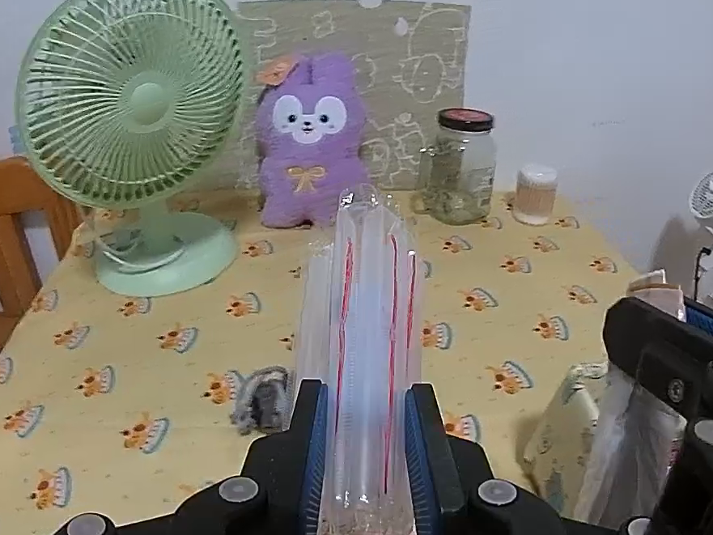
Horizontal move in the image needed to bring the purple plush to the green desk fan: left.
the purple plush is the destination; in depth from the camera, the green desk fan goes farther
